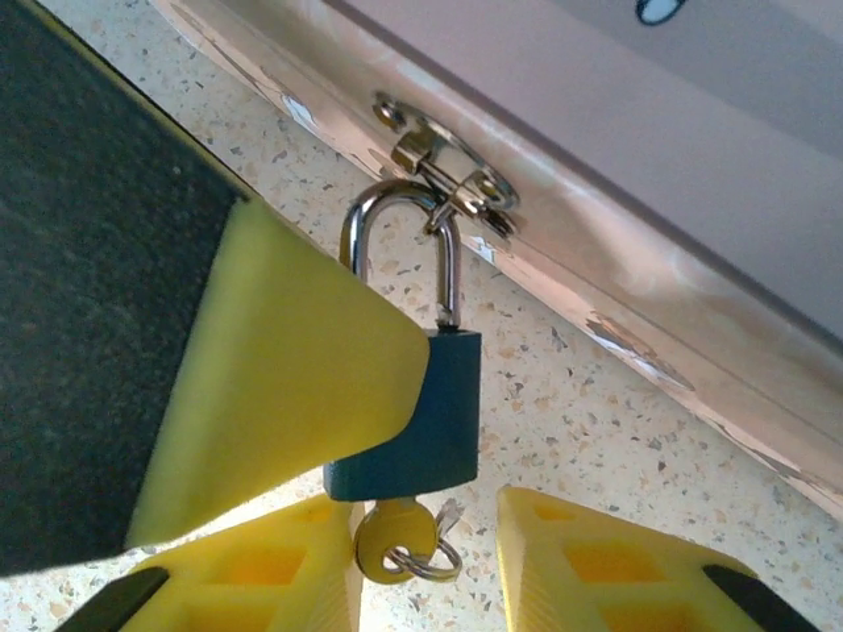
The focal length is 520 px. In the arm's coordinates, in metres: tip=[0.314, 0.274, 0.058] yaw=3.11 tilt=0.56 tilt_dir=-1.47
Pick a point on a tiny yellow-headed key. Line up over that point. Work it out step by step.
Tiny yellow-headed key: at (393, 537)
Going straight down, the gripper lands at: (431, 512)
Offset right in the picture: about -0.005 m
Offset up in the picture: about -0.001 m
Picture right, in the arm's axes = (cos(yaw), sin(yaw)) = (cos(3.11), sin(3.11)) = (-1.000, 0.032)
Picture up, in the arm's axes = (-sin(yaw), cos(yaw)) = (-0.032, -1.000)
Move = offset right * picture right + offset up * picture up = -0.005 * (-1.000, 0.032) + (-0.001) * (-0.032, -1.000) = (0.005, 0.001) m
New position = tip + move = (0.314, 0.274) + (0.005, 0.001) = (0.319, 0.275) m
Length of the move = sqrt(0.005^2 + 0.001^2) = 0.005 m
Already lined up (within 0.02 m)? 0.005 < 0.02, so yes
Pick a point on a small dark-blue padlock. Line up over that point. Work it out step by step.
Small dark-blue padlock: at (419, 416)
Going straight down, the gripper lands at: (431, 512)
Offset right in the picture: about -0.001 m
Offset up in the picture: about 0.019 m
Picture right, in the arm's axes = (cos(yaw), sin(yaw)) = (cos(3.11), sin(3.11)) = (-1.000, 0.032)
Picture up, in the arm's axes = (-sin(yaw), cos(yaw)) = (-0.032, -1.000)
Move = offset right * picture right + offset up * picture up = -0.001 * (-1.000, 0.032) + 0.019 * (-0.032, -1.000) = (0.000, -0.019) m
New position = tip + move = (0.314, 0.274) + (0.000, -0.019) = (0.314, 0.255) m
Length of the move = sqrt(0.000^2 + (-0.019)^2) = 0.019 m
Already lined up (within 0.02 m)? 0.019 < 0.02, so yes
